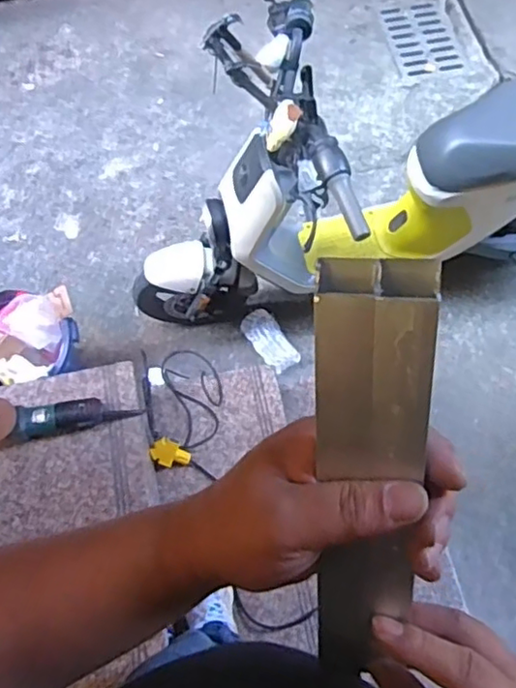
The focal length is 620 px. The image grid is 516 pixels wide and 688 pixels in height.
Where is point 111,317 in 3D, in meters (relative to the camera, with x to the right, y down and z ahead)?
(-0.559, -0.100, 2.381)

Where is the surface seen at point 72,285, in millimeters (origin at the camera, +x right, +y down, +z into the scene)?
(-713, -223, 2391)

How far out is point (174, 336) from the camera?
7.494ft

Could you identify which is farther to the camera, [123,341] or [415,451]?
[123,341]

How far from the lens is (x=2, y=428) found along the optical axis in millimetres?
1407

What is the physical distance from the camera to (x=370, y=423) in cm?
27.6

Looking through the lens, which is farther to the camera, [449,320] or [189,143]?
[189,143]

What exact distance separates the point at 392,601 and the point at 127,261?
221.9cm

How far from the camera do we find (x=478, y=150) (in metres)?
1.561

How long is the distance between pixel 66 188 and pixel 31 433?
1460mm

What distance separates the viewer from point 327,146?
1.178 metres

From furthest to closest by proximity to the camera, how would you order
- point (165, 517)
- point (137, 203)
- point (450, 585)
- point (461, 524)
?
point (137, 203) → point (461, 524) → point (450, 585) → point (165, 517)

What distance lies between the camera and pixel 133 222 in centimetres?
249.0

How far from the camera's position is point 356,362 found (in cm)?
26.2

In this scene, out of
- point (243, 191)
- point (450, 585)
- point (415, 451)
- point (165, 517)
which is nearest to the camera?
point (415, 451)

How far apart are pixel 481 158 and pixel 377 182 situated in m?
0.922

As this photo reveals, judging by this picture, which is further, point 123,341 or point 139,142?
point 139,142

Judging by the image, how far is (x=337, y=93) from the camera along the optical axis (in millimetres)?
2745

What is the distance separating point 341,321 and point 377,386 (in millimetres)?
35

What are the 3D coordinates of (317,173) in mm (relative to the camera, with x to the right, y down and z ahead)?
(114, -328, 1196)

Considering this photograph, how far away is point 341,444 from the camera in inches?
11.21

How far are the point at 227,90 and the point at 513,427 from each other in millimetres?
1766

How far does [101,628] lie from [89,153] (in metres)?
2.612
